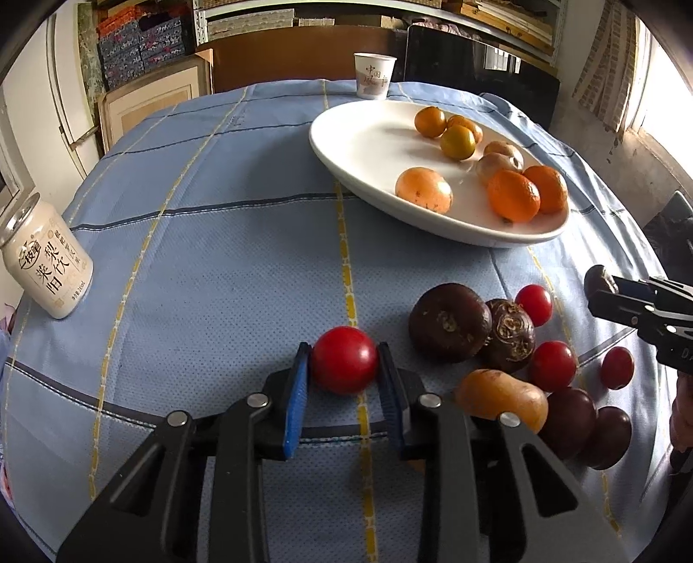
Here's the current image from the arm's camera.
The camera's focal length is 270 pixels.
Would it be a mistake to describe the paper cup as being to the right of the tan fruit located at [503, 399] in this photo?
yes
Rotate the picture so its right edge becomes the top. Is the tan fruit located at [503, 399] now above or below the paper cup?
above
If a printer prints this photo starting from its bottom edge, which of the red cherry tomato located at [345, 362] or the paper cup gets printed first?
the red cherry tomato
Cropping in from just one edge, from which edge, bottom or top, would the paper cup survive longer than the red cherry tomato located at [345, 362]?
bottom
